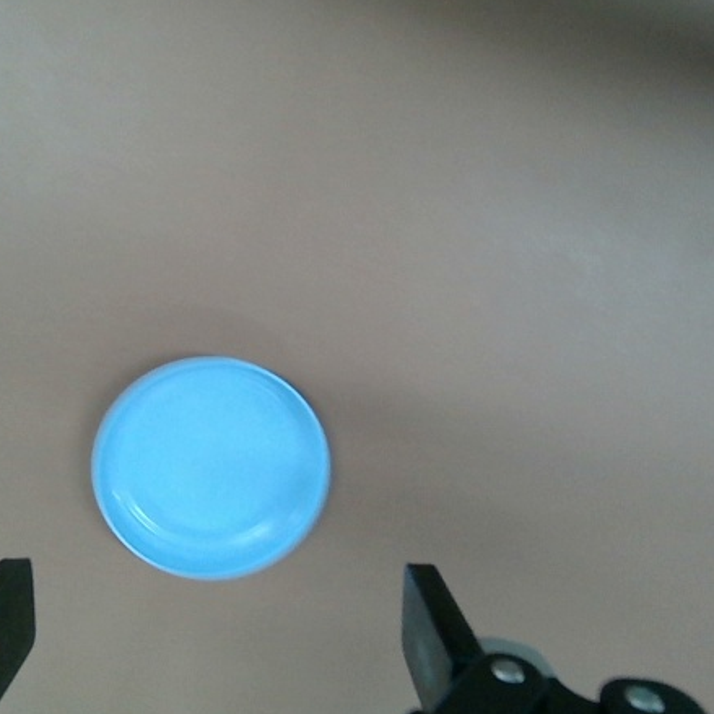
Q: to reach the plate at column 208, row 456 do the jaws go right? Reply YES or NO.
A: NO
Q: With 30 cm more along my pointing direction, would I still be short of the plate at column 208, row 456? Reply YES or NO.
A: YES
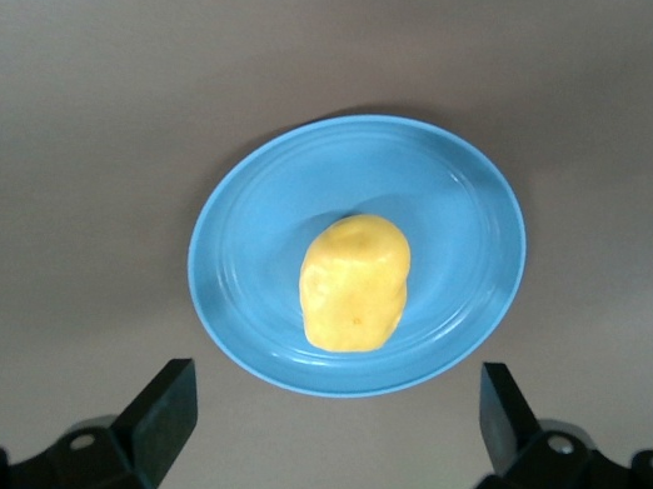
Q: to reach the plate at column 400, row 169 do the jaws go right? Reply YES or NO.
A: YES
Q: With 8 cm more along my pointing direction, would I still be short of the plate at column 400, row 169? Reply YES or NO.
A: YES
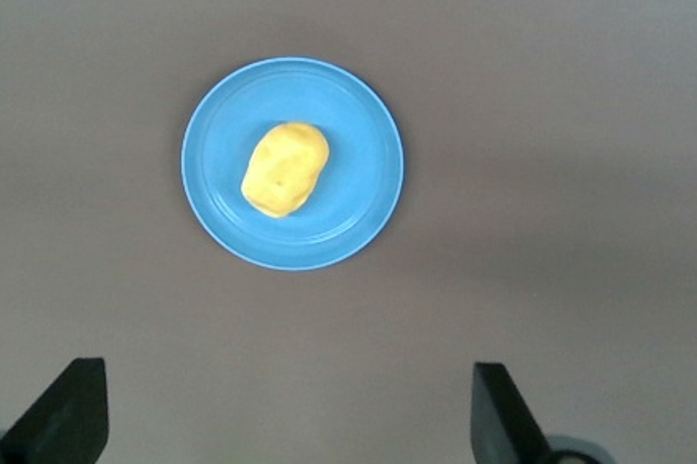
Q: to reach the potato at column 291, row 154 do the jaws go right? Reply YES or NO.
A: NO
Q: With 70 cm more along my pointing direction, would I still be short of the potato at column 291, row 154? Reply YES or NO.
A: NO
